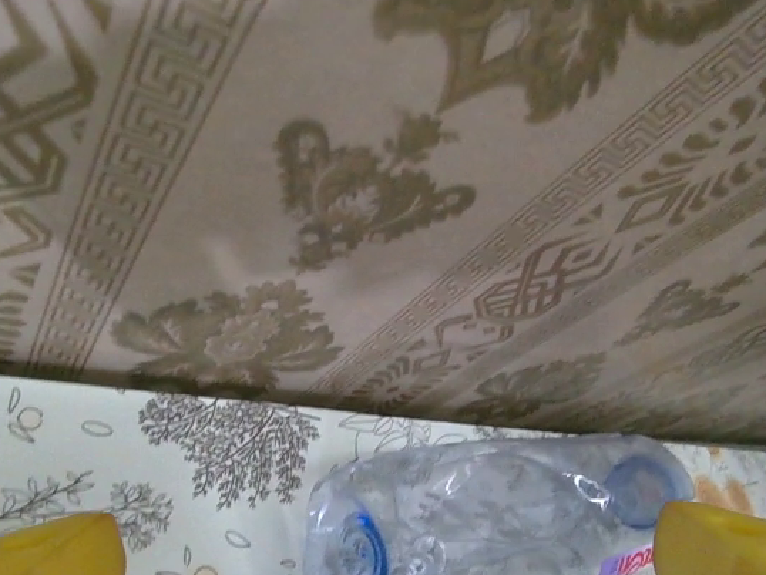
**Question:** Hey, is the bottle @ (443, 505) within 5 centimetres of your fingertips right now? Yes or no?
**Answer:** no

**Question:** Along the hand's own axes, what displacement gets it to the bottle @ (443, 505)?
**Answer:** right by 2.2 centimetres / down by 6.6 centimetres / forward by 7.7 centimetres

